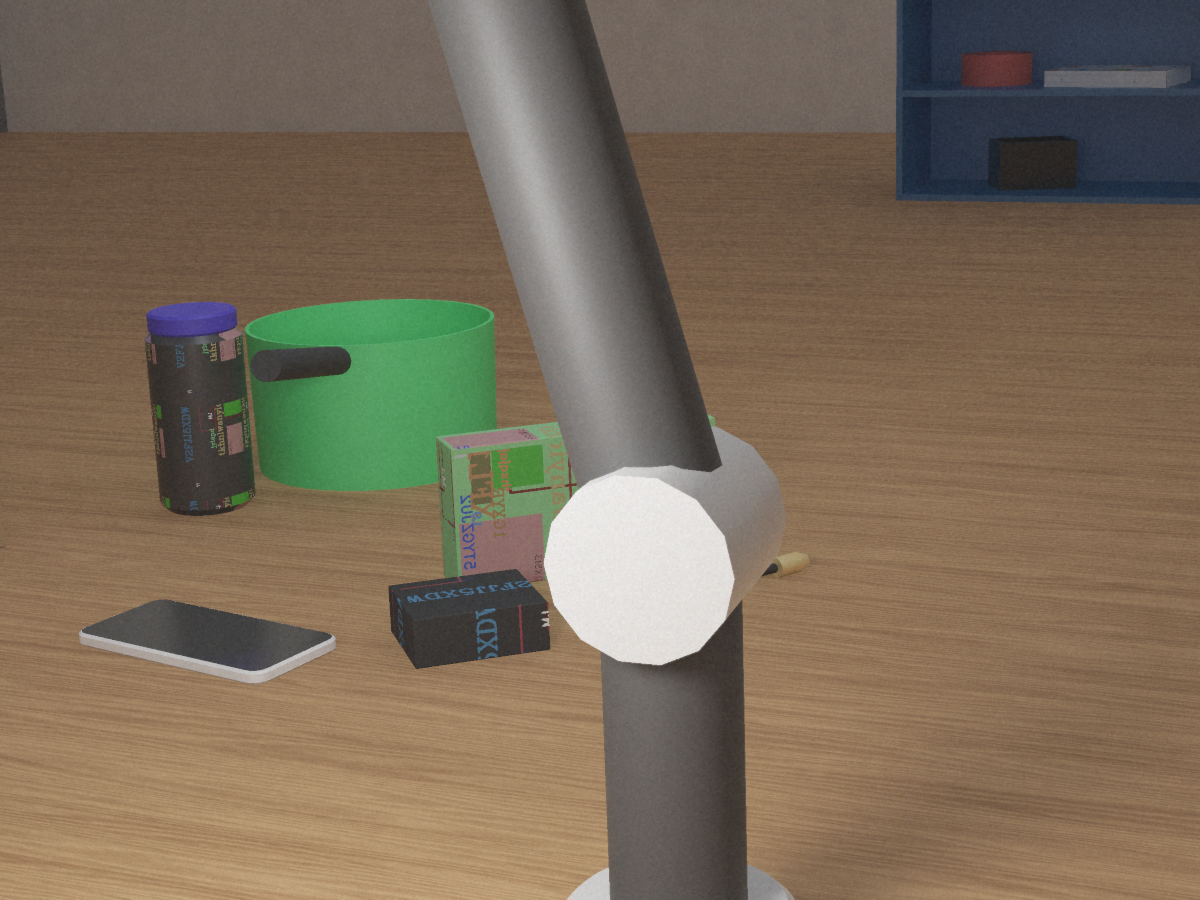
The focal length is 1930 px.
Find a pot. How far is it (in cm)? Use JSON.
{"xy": [368, 390], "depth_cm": 147.1}
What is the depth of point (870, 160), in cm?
362.6
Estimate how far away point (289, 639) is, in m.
1.15
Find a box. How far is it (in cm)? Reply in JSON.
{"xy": [468, 618], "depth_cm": 111.6}
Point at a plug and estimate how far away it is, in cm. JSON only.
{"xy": [787, 564], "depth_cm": 124.7}
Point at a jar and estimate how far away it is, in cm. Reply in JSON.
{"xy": [199, 408], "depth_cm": 141.5}
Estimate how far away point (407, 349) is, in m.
1.47
